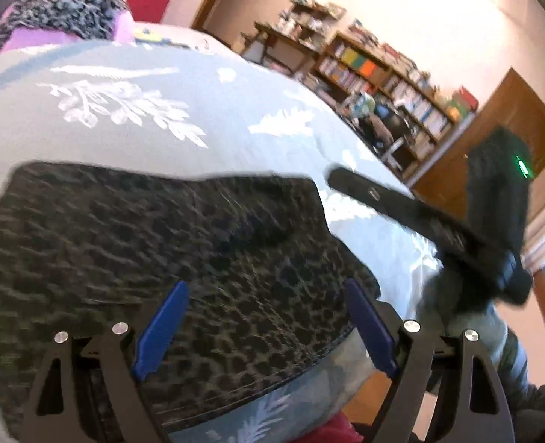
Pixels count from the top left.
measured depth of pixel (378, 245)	0.4m.
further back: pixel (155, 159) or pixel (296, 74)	Pixel (296, 74).
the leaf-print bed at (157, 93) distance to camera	0.3m.
